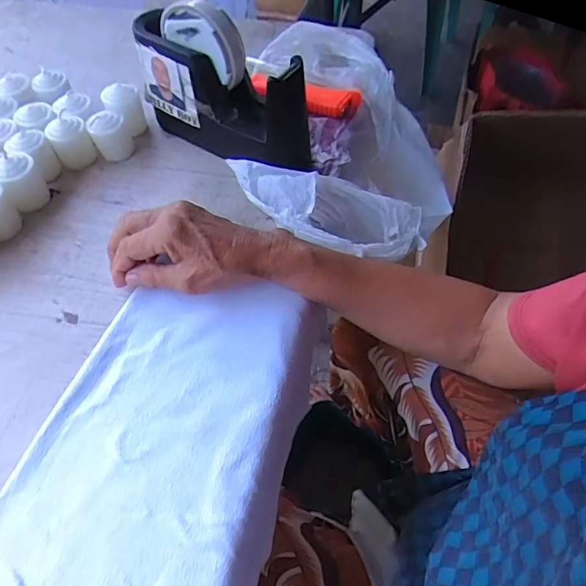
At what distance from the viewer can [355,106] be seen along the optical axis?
1.628 ft

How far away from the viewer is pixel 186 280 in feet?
1.15

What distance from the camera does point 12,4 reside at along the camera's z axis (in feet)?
2.35

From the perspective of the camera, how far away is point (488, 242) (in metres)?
0.75

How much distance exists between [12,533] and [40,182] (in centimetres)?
31.3

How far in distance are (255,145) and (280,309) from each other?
167 millimetres

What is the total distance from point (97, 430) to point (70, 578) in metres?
0.09

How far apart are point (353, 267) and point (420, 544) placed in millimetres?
248

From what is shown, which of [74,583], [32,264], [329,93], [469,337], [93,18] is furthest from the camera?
[93,18]

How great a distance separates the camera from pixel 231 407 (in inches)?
13.20

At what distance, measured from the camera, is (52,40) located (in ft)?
2.19

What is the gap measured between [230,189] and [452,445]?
0.34 metres

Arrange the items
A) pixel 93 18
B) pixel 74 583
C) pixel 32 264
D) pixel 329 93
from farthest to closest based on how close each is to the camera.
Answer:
pixel 93 18, pixel 329 93, pixel 32 264, pixel 74 583

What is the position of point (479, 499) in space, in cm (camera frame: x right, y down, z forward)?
(12.9, 14.3, 32.1)

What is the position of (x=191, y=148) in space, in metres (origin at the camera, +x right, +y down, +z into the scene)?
(-0.109, -0.155, 0.495)

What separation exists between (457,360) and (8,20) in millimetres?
791

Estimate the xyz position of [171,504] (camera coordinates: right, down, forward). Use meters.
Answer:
(-0.079, 0.137, 0.300)

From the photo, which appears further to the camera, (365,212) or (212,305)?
(365,212)

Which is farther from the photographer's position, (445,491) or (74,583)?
(445,491)

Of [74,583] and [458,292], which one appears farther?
[458,292]

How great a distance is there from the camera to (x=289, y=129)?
458mm

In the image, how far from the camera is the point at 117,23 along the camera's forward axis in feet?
2.17

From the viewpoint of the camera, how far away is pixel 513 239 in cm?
75.3
